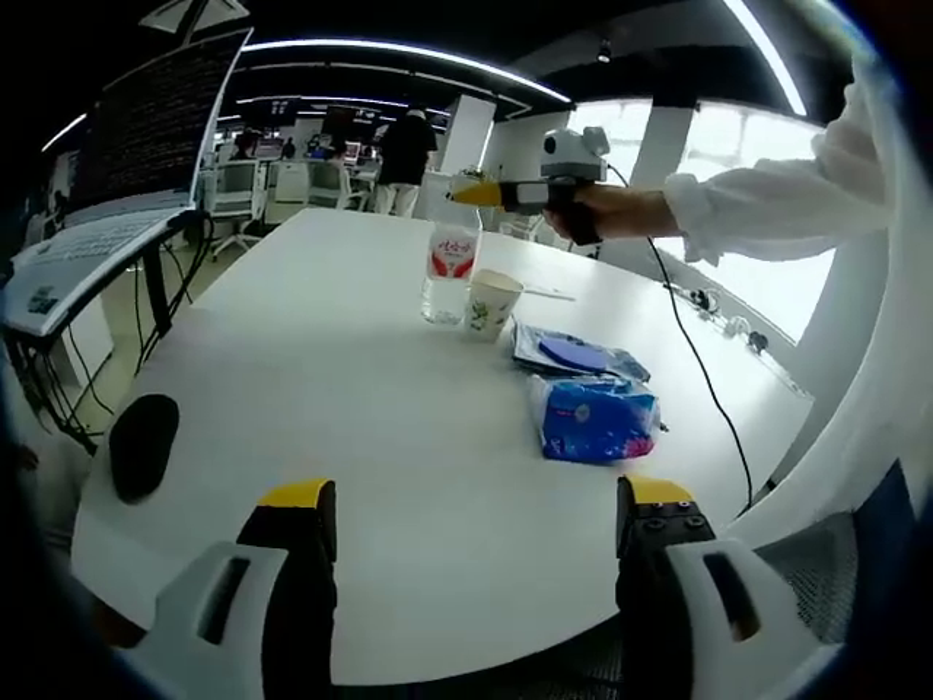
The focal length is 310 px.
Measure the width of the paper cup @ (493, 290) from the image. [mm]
57 mm
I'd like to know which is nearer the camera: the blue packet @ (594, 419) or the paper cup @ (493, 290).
the blue packet
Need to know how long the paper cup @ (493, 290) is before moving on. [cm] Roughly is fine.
10 cm
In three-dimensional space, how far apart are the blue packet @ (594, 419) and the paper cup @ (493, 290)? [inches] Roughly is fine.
8 in
